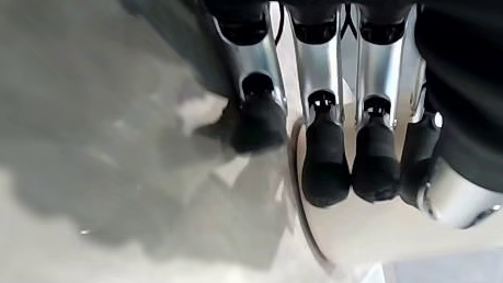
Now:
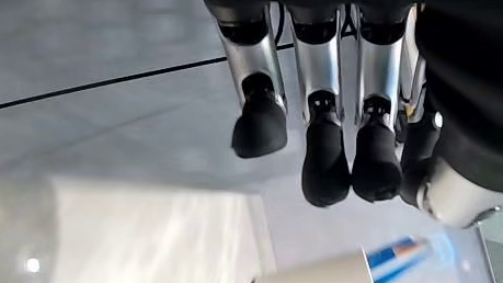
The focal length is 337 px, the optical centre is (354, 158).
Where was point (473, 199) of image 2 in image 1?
on the gripper
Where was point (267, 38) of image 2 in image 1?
on the gripper
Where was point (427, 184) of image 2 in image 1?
on the gripper
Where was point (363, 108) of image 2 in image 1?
on the gripper
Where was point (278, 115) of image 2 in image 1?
on the gripper
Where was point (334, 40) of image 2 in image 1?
on the gripper
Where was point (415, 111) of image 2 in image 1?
on the gripper
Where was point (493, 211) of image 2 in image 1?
on the gripper
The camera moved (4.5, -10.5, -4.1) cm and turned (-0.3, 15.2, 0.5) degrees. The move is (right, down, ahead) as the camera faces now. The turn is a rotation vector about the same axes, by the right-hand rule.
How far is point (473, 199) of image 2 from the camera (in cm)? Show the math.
Match in image 1: it moves with the camera, so can't triangulate
Depth by eye ≈ 8.6 cm
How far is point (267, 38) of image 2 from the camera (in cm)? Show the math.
Match in image 1: it moves with the camera, so can't triangulate
Depth by eye ≈ 12.3 cm
